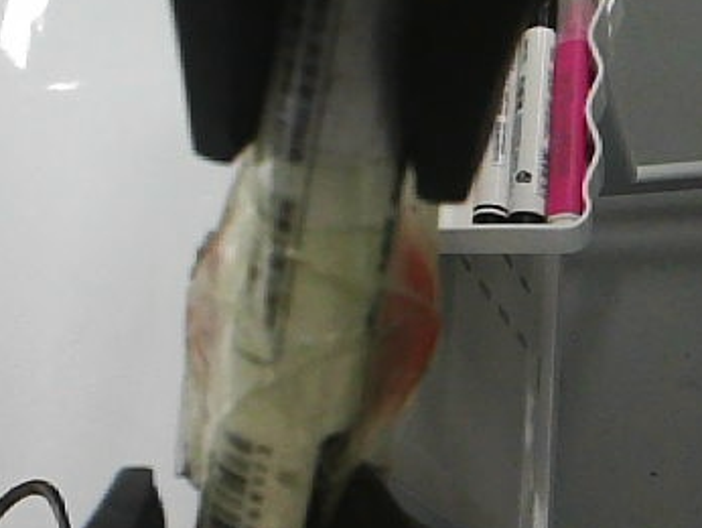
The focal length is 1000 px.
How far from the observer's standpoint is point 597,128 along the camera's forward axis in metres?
0.453

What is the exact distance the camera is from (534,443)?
670 mm

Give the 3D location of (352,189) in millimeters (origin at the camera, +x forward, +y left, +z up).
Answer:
(92, 0, 7)

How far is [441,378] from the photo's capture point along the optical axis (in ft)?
1.674

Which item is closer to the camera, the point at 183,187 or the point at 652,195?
the point at 183,187

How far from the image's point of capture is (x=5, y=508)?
0.767 ft

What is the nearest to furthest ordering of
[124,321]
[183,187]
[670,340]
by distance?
[124,321] → [183,187] → [670,340]

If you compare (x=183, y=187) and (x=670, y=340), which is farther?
(x=670, y=340)

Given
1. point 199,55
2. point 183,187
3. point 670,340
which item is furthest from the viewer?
point 670,340

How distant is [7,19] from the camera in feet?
0.881

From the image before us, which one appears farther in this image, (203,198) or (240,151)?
(203,198)

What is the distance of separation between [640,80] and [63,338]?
3.552 ft

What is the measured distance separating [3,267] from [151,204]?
47 mm

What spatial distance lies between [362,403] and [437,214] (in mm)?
21

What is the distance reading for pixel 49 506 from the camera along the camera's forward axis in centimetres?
24.0

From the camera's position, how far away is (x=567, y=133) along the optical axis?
463mm

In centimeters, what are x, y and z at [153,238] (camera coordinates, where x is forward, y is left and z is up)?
(27.6, 5.5, 0.7)

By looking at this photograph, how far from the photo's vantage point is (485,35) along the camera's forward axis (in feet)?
0.272

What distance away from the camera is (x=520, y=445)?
25.49 inches

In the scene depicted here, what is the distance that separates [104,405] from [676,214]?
39.32 inches

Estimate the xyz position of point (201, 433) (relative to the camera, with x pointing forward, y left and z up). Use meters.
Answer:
(0.104, 0.016, -0.018)

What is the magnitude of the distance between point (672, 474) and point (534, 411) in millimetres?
429
